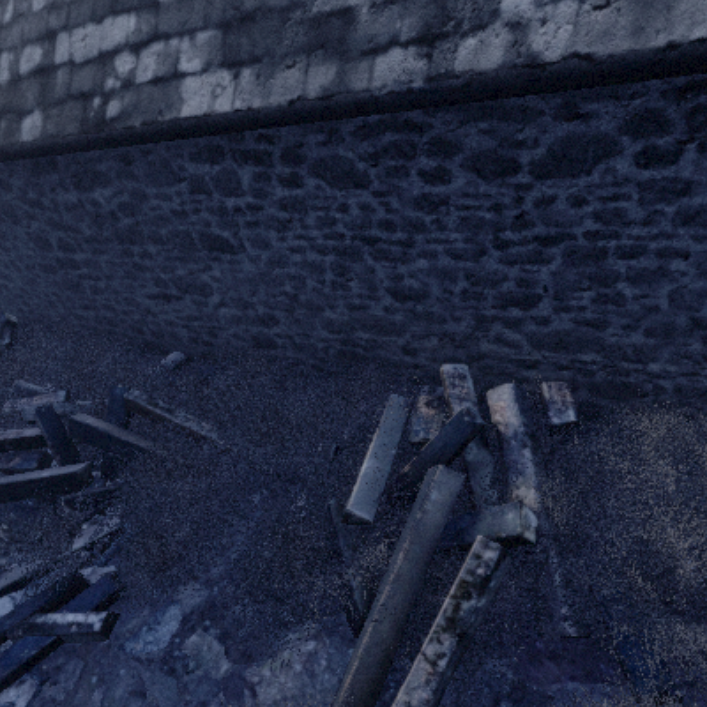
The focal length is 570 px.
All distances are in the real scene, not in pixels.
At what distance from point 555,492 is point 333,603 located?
1.86m

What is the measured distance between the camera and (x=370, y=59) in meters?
3.84

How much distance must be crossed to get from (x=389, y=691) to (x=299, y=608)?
904mm

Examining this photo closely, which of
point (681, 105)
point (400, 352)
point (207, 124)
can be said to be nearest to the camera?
point (681, 105)

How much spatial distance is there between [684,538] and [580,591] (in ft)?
2.69

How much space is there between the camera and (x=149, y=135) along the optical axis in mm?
4844

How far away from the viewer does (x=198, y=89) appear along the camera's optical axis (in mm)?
4529

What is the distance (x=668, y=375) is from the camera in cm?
438

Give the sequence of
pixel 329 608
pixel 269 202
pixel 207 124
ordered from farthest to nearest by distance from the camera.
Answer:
pixel 269 202, pixel 207 124, pixel 329 608

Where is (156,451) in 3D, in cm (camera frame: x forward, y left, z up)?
(542, 197, -99)

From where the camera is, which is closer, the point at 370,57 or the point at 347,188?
the point at 370,57

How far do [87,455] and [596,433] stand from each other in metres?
5.09

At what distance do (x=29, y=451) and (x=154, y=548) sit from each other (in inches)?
101

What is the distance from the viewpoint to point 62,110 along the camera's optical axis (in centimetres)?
533

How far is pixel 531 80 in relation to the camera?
11.2ft

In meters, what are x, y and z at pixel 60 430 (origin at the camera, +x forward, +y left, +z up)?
(5.82, 3.15, -0.84)

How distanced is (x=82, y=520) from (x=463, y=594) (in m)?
3.75

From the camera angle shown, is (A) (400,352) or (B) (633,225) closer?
(B) (633,225)

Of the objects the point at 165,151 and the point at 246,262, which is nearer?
the point at 165,151

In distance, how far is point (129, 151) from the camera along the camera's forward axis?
5.34m

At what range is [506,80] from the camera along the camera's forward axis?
11.3 ft

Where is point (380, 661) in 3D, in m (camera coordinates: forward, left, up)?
(3.46, -0.18, -2.02)

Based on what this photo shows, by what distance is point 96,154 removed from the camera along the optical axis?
5.56m
